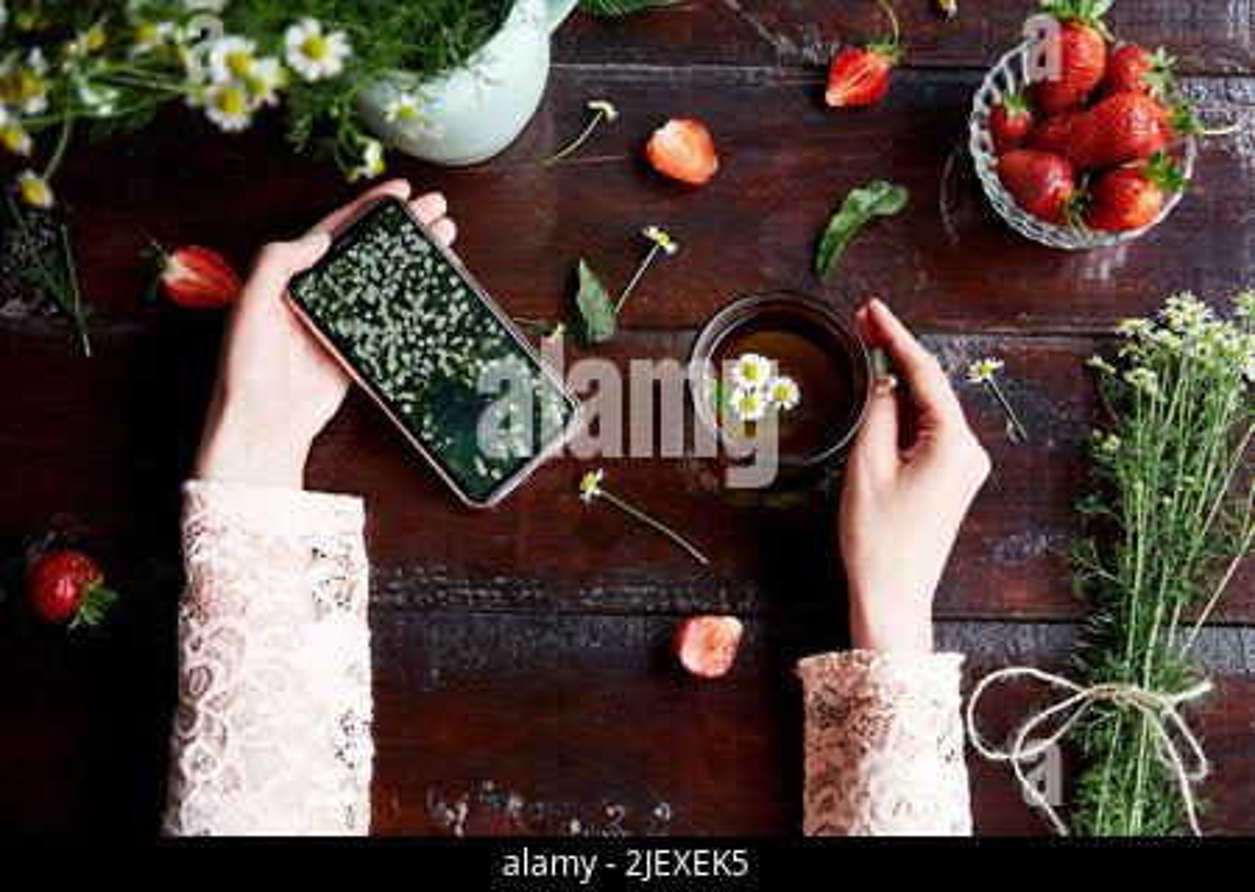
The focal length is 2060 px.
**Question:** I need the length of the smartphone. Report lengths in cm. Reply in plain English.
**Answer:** About 15.0 centimeters, I think.

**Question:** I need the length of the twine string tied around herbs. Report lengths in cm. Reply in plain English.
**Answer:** About 11.3 centimeters, I think.

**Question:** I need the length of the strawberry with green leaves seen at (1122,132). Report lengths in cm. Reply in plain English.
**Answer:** About 6.1 centimeters, I think.

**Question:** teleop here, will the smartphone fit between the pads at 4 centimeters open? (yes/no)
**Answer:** No.

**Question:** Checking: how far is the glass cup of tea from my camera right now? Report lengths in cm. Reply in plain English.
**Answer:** The depth is 99.7 centimeters.

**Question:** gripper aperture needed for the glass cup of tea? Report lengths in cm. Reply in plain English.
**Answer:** Approximately 8.9 centimeters.

